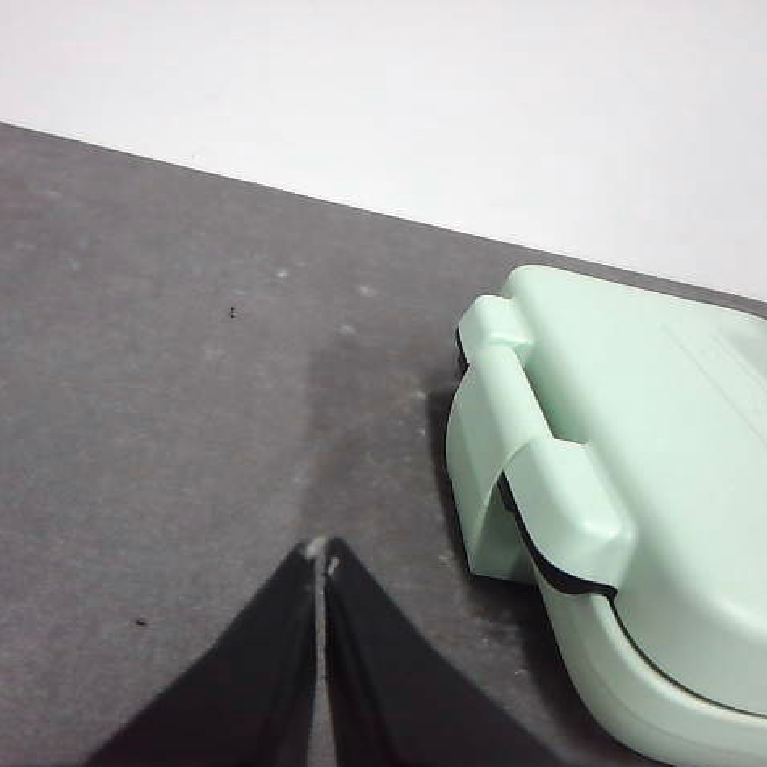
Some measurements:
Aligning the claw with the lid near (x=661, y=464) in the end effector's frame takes 11.5 cm to the right and 4.1 cm down.
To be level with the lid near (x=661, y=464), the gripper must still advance 12.1 cm.
